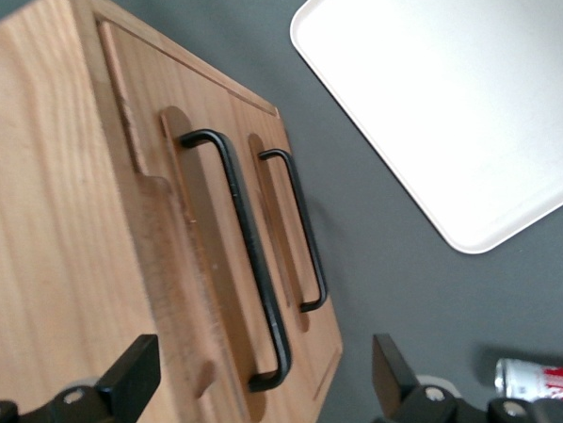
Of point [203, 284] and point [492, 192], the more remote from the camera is point [492, 192].
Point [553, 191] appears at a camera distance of 39.8 cm.
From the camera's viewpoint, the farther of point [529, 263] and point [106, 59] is point [529, 263].
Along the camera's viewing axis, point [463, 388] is 44.6 cm out.
